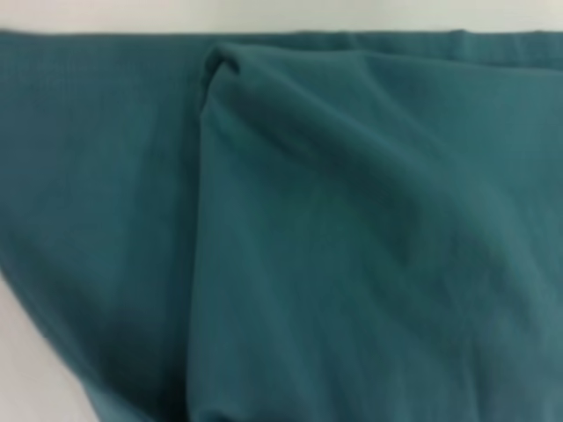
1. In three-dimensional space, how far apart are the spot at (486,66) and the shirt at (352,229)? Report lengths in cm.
~15.8 centimeters
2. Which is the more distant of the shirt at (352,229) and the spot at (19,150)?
the shirt at (352,229)
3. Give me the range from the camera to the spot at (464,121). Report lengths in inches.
~12.4 inches
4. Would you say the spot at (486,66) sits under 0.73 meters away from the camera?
yes
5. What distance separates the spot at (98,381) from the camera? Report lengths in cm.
~19.5 centimeters
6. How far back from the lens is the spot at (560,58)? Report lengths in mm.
~374 millimeters
